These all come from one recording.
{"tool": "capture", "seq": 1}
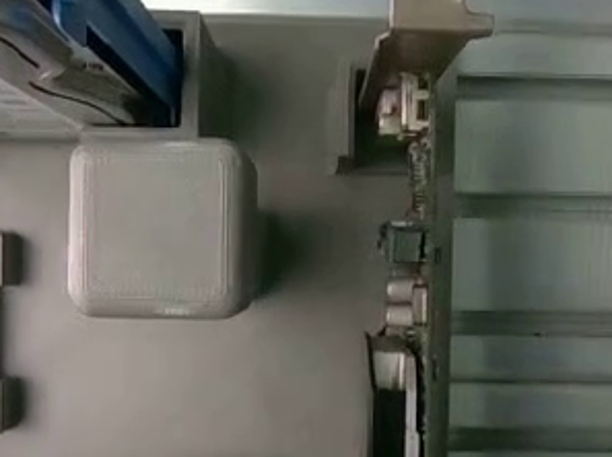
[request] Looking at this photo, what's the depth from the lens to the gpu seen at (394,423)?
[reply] 0.190 m.
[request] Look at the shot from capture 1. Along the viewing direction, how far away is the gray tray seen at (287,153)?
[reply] 0.272 m.
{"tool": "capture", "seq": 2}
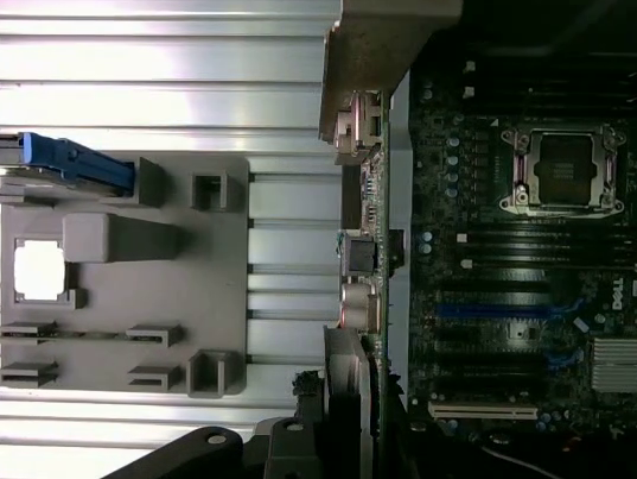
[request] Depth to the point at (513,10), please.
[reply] 0.316 m.
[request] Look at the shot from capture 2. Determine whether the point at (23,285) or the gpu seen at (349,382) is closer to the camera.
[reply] The gpu seen at (349,382).
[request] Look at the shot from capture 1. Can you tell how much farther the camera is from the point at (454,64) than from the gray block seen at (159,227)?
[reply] 0.146 m.
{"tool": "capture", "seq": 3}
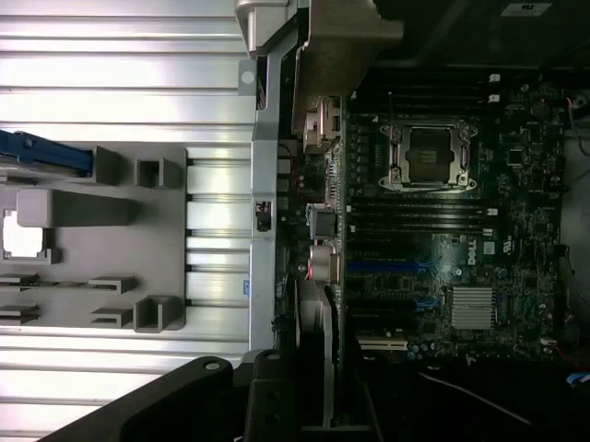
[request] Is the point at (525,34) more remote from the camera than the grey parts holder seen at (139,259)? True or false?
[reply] False.
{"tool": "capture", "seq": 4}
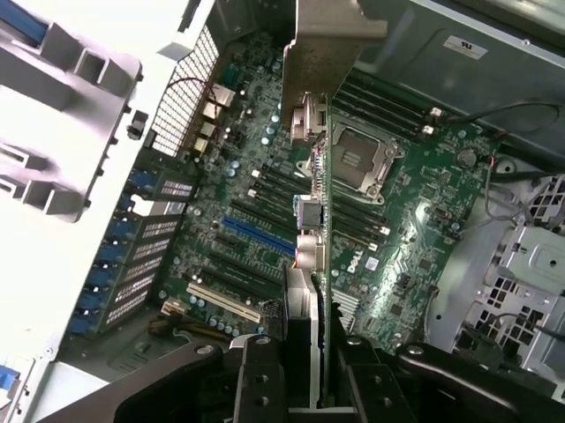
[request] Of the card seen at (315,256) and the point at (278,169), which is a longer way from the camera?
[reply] The point at (278,169).
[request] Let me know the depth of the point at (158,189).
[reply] 0.280 m.
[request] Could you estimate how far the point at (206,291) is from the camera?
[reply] 0.372 m.
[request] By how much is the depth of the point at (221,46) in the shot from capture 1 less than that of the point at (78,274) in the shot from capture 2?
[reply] 0.134 m.
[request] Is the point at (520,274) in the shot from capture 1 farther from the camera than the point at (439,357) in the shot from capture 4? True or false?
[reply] True.
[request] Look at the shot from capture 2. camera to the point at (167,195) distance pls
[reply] 0.408 m.
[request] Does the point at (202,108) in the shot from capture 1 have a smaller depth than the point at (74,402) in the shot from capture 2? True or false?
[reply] True.
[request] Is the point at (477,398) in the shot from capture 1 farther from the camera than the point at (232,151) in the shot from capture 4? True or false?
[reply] False.
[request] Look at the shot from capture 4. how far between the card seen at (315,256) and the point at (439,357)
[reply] 0.056 m.
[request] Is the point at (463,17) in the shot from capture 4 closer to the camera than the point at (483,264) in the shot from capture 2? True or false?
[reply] True.
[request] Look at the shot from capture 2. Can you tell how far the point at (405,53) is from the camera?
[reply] 0.112 m.
